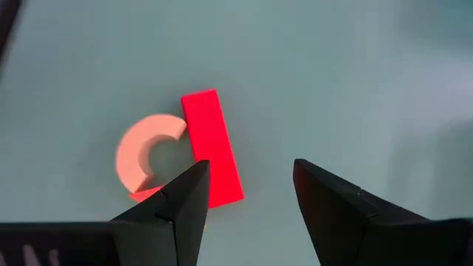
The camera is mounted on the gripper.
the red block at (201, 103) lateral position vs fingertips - left by 0.036 metres
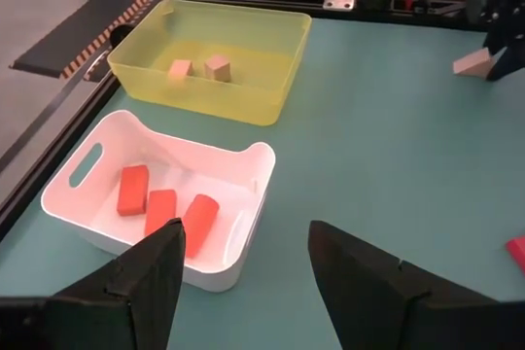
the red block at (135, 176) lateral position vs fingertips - left by 0.111 metres
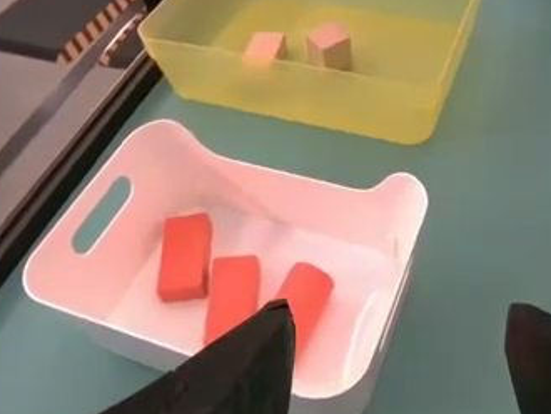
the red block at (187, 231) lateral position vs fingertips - left by 0.126 metres
